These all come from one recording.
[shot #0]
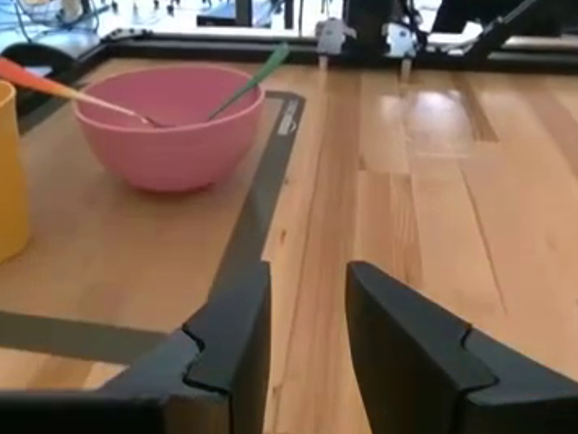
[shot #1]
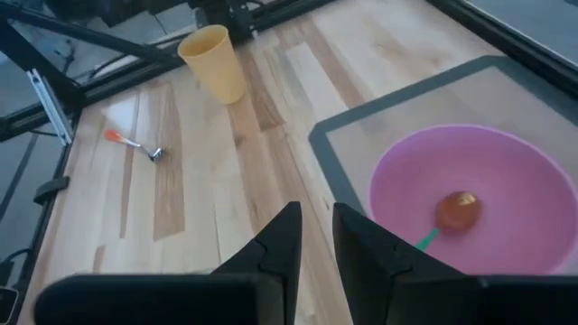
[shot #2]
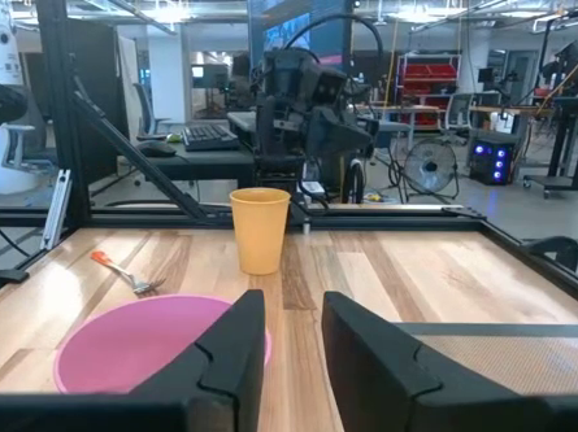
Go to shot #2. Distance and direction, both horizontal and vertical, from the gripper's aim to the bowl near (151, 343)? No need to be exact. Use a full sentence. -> In its own frame, the gripper should go toward the bowl near (151, 343) by 0.10 m left and 0.16 m down.
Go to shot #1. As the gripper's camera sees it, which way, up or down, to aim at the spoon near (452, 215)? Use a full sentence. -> To point right at the spoon near (452, 215), the image-frame shift for the gripper is down.
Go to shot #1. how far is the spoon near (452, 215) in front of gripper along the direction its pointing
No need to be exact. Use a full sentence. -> The forward distance from the fingertips along the approach axis to the spoon near (452, 215) is 0.15 m.
